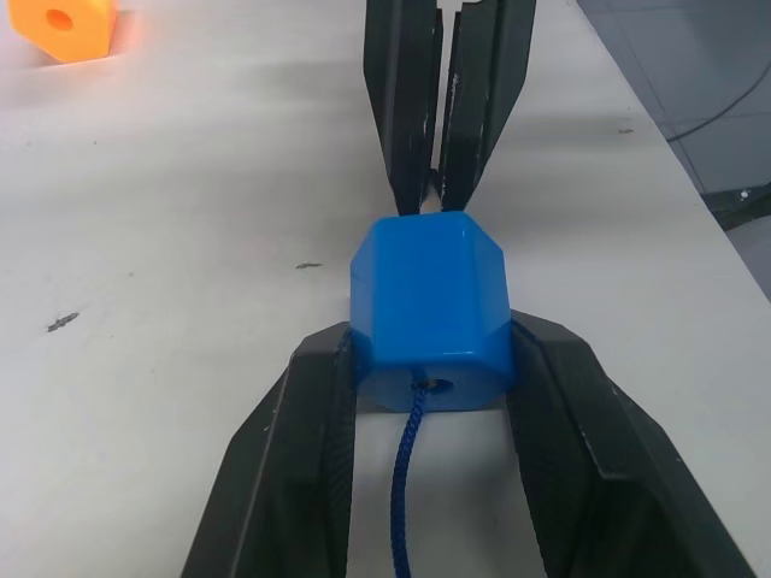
the blue block_width = 3 cm.
the blue block distance from lens = 8 cm.
